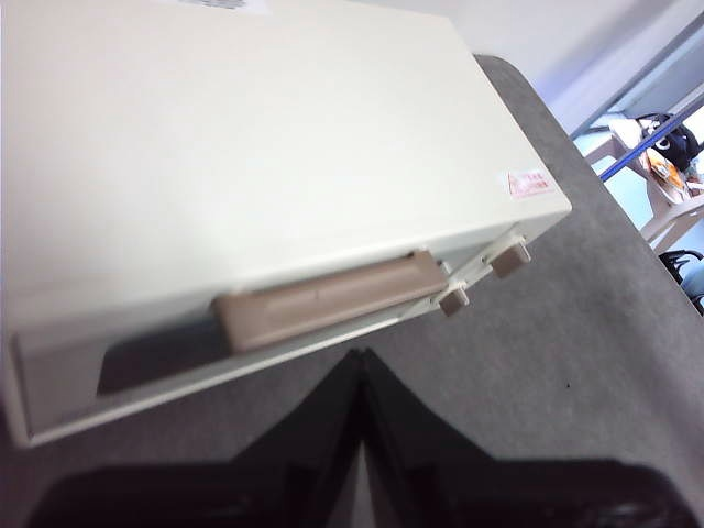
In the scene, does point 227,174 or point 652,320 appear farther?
point 652,320

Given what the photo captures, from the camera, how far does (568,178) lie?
2.610ft

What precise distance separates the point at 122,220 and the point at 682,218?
76.58 inches

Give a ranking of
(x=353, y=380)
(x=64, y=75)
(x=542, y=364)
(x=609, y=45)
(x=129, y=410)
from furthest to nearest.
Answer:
1. (x=609, y=45)
2. (x=542, y=364)
3. (x=129, y=410)
4. (x=64, y=75)
5. (x=353, y=380)

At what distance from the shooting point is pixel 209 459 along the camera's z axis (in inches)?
14.29

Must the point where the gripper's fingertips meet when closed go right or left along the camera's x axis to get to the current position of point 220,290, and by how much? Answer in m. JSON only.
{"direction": "left", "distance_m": 0.062}

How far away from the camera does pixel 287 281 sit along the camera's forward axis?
0.776 feet

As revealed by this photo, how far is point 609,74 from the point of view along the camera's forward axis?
125.7 cm

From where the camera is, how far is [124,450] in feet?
1.123

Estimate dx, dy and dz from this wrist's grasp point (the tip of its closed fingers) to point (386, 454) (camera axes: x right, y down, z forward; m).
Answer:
(0.004, 0.003, -0.038)

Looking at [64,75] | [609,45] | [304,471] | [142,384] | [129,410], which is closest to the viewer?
[304,471]

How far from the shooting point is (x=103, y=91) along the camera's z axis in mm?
231

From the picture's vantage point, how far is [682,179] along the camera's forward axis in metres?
1.728

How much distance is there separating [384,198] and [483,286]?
13.29 inches

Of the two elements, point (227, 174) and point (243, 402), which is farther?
point (243, 402)

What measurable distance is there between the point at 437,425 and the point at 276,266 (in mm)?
149

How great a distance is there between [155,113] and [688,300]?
0.822m

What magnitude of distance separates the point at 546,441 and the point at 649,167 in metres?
1.533

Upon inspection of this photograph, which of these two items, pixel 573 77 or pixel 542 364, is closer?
pixel 542 364

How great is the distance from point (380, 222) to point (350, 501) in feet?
0.595

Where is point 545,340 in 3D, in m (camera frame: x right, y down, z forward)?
(0.216, 0.089, 0.586)

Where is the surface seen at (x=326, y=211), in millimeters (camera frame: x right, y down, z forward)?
(-18, -27, 256)

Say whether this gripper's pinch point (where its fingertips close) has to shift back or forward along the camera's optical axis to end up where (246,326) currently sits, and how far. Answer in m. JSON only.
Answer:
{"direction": "forward", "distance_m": 0.097}

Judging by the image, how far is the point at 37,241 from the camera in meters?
0.185

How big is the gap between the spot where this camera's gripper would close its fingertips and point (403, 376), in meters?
0.358

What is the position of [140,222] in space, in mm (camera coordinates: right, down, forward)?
(-91, -17, 207)

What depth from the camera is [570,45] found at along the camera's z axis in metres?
1.016
